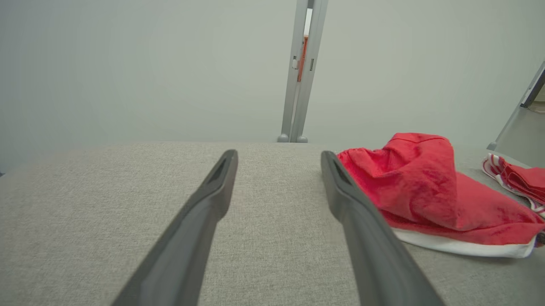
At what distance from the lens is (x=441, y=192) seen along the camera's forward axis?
0.20 meters

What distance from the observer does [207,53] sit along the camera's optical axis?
23.35 inches

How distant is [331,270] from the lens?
7.80 inches

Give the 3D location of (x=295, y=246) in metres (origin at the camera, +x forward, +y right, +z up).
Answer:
(0.216, 0.025, -0.105)

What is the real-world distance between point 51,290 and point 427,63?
97.8 centimetres

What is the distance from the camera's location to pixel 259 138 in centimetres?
75.8

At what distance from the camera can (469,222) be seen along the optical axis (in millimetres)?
209

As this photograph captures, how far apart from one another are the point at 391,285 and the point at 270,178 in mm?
260

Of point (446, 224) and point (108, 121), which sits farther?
point (108, 121)

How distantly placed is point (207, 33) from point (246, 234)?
1.824ft

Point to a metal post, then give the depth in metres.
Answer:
(302, 68), 0.648 metres

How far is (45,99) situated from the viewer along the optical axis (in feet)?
1.91

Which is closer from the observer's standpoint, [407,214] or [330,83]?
[407,214]

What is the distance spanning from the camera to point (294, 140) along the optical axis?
777 mm

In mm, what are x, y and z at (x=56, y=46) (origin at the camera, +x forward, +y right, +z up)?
(522, -580, 270)

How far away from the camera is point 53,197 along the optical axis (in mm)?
249

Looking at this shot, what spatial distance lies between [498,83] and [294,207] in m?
1.05

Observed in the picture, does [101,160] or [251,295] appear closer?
[251,295]
